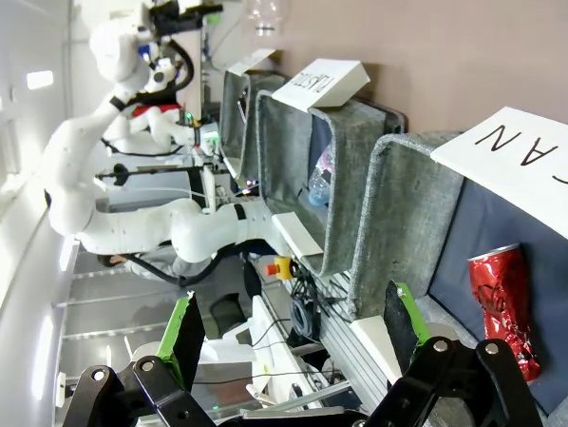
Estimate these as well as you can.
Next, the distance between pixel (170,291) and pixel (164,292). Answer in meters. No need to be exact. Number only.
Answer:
0.07
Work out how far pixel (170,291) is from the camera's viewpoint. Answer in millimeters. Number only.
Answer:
3963
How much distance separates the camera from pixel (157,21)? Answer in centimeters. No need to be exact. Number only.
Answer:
70
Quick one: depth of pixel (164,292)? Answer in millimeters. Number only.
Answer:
3925
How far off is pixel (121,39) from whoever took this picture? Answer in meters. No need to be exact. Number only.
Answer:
0.68
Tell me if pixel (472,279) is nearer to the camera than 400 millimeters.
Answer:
Yes.
